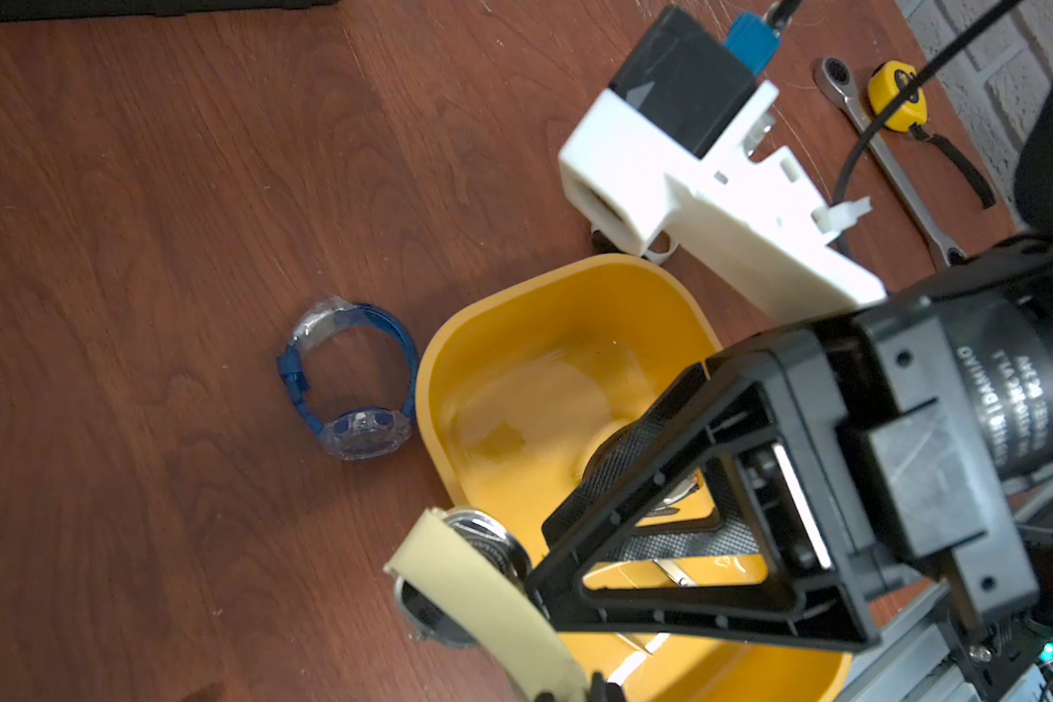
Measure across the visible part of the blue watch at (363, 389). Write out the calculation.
Physical size ≈ 8.2 cm
Edges: (312, 308), (400, 446)
Size in the image = √((400 − 312)² + (446 − 308)²) = 164 px
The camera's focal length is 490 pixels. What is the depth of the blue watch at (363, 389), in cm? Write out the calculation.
Depth = focal length × physical size / size in the image = 490 × 8.2 / 164 = 24.5 cm
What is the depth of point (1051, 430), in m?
0.122
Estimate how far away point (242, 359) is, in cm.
25.5
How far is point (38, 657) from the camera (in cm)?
20.4
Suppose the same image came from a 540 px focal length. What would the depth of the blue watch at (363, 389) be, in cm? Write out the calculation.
Depth = focal length × physical size / size in the image = 540 × 8.2 / 164 = 27.0 cm
